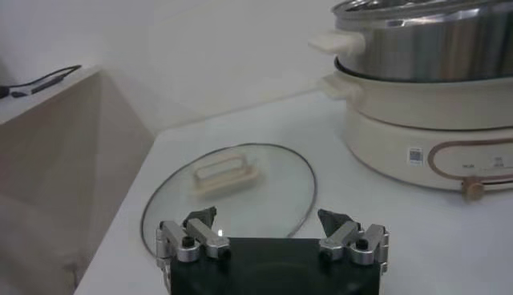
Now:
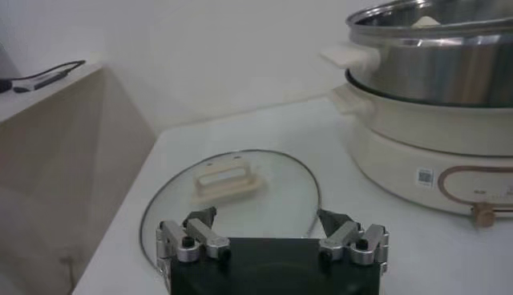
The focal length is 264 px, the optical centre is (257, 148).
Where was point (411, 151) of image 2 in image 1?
[400, 131]
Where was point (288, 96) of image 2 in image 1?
[282, 91]
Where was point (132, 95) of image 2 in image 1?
[129, 98]
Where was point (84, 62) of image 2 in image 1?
[80, 66]
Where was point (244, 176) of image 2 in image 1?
[241, 168]
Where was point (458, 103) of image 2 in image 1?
[441, 78]
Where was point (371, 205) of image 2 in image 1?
[366, 188]
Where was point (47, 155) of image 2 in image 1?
[47, 162]
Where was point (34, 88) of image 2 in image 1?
[32, 92]
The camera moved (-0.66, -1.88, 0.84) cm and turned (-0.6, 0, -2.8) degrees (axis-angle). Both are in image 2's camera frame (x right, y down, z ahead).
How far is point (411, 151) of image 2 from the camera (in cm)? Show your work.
Same point in image 1: (400, 131)
Lens distortion: small
Corrected for the turn = (400, 131) rotated by (0.6, 0, 2.8) degrees = (401, 135)
Parallax in y = 135 - 151 = -16 px
Pixels from centre = 135 - 148 = -13 px
Depth = (focal length × move down - pixels from centre × move ahead) / parallax = (264 × (-1.88) - (-13) × 0.84) / (-16) = (-496.32 - (-10.92)) / (-16) = -485.4 / (-16) = 30.3 cm
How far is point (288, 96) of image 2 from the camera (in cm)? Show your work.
Same point in image 1: (282, 91)
Lens distortion: small
Corrected for the turn = (282, 91) rotated by (0.6, 0, 2.8) degrees = (285, 89)
Parallax in y = 89 - 96 = -7 px, too small to triangulate
Estimated depth ≈ 69.0 cm
